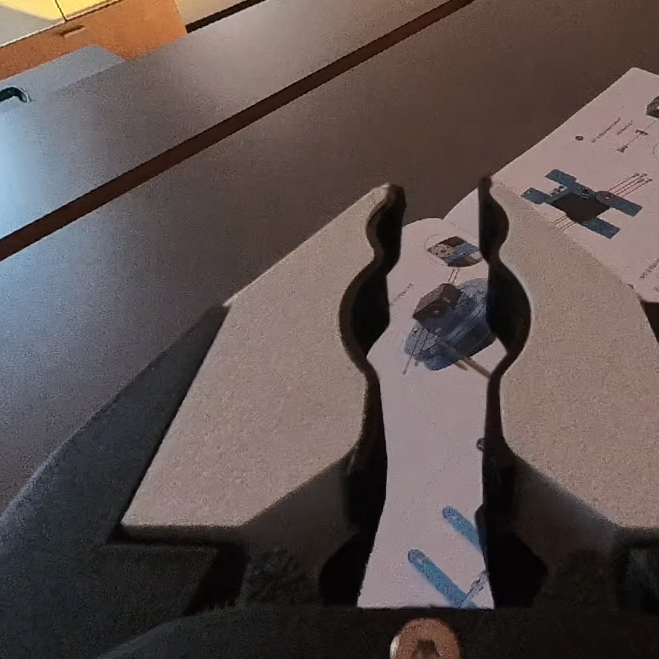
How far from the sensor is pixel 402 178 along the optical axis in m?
0.351

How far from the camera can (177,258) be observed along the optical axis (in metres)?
0.349

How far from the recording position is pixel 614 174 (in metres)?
0.314

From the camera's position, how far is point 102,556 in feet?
0.236

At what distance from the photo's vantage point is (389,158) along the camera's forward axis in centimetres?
36.7

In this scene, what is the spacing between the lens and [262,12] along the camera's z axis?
55.1 cm

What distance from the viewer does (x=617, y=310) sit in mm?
87

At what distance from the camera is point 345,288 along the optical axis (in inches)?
3.95
